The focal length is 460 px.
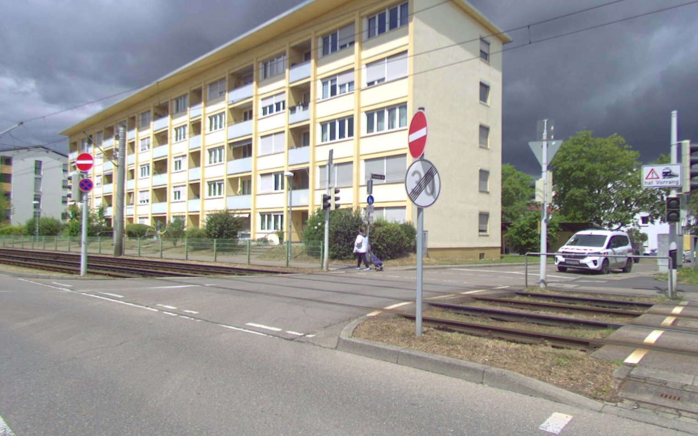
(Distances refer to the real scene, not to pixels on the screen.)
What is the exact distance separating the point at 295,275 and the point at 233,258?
1048 centimetres

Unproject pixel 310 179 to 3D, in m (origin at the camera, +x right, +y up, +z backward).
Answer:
(-2.35, 2.31, -27.99)

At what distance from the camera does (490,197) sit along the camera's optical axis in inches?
1126

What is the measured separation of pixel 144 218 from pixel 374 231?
33.9 meters

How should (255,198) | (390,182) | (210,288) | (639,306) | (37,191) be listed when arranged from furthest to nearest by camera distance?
1. (37,191)
2. (255,198)
3. (390,182)
4. (210,288)
5. (639,306)

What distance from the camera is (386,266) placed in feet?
63.1

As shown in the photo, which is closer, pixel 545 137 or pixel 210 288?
pixel 210 288

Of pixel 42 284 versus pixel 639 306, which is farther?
pixel 42 284

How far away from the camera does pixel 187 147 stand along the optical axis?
39428 millimetres

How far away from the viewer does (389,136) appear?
78.8 ft

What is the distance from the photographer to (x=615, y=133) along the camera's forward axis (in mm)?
51389

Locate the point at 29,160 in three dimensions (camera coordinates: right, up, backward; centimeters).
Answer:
(-5179, 905, -7402)

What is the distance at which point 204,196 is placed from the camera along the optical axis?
37609 mm

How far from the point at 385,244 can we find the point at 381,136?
6.88m

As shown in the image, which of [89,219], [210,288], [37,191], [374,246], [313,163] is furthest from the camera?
[37,191]

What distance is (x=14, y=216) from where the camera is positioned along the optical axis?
72.3m

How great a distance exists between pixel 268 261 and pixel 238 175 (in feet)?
42.0

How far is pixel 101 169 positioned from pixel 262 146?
1268 inches

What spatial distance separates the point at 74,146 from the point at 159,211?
31.5m

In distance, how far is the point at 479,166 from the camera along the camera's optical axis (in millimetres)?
27696

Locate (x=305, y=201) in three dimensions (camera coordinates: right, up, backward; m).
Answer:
(-2.70, 0.99, -28.33)

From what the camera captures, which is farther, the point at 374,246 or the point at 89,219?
the point at 89,219

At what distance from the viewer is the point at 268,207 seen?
1232 inches
